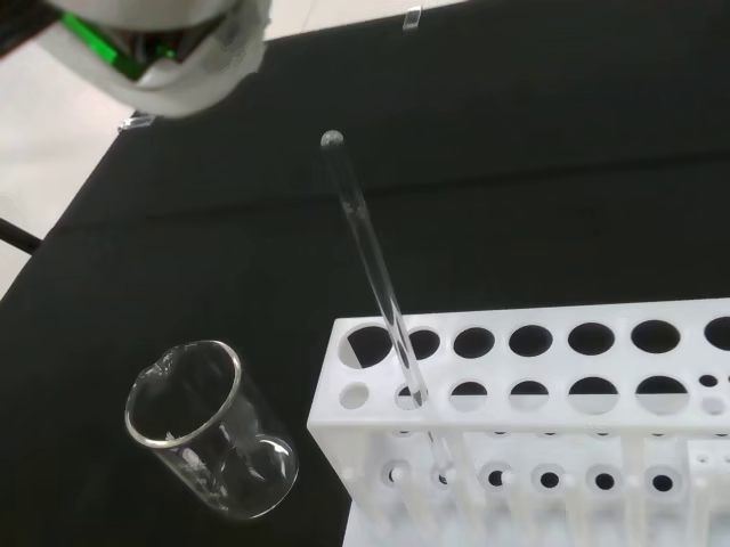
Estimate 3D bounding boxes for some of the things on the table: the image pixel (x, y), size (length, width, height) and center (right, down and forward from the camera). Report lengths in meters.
- glass beaker: [196, 408]; [0.066, 0.065, 0.096]; [-0.087, 0.096, 0.414] m

